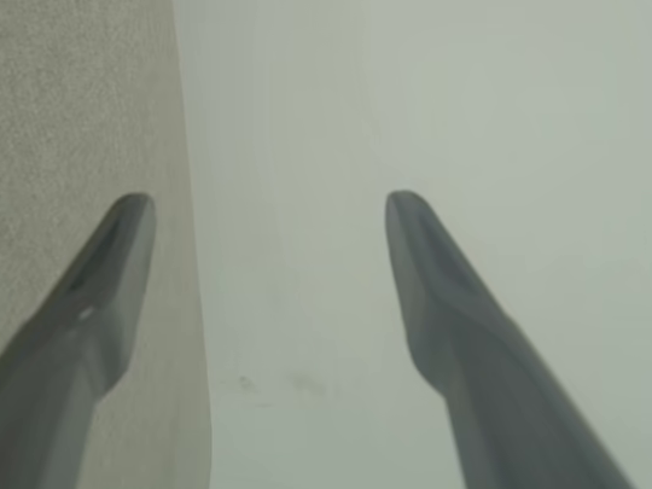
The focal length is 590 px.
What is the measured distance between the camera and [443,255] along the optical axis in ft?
0.291

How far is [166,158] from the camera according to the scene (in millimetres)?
375

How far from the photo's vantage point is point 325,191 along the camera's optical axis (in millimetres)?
711

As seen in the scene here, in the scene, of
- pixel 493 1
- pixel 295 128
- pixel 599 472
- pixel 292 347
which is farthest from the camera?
pixel 292 347

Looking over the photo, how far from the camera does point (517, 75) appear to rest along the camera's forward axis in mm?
602

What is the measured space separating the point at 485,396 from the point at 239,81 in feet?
1.958

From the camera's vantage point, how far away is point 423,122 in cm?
64.3

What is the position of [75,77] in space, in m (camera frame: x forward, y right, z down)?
(0.232, -0.104, -0.068)

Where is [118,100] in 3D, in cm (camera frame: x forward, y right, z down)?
(28.4, -10.4, -7.2)

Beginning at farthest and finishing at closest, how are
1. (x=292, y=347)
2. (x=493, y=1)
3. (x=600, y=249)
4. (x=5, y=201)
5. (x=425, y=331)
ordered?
(x=292, y=347), (x=600, y=249), (x=493, y=1), (x=5, y=201), (x=425, y=331)

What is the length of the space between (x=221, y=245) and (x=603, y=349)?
1.766ft

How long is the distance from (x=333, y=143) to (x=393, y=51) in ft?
0.413

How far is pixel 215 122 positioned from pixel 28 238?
0.470 meters

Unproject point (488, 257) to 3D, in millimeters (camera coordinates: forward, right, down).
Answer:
(758, 202, 15)

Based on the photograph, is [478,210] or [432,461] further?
[432,461]

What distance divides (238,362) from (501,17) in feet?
2.028

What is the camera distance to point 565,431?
0.215 feet

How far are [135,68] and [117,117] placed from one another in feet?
0.127

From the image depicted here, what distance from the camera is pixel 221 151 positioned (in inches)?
26.93

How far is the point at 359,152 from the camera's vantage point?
673 mm

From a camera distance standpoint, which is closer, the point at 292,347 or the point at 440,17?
the point at 440,17

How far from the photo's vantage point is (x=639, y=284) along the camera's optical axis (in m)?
0.771

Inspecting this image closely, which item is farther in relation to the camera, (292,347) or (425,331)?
(292,347)
